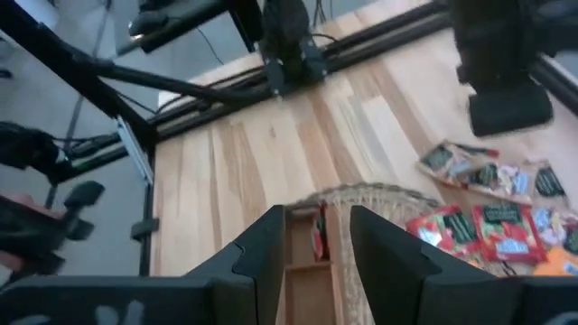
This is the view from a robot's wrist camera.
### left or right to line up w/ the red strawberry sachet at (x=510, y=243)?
Right

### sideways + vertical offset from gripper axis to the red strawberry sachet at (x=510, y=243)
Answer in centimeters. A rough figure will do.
Right 27 cm, down 17 cm

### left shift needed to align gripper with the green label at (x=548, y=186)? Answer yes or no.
No

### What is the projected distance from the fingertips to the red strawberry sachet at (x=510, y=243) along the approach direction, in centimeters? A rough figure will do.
21 cm

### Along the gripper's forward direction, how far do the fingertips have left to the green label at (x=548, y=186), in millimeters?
259 mm

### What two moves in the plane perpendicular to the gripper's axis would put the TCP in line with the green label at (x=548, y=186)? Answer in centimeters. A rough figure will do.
Right 34 cm, down 11 cm

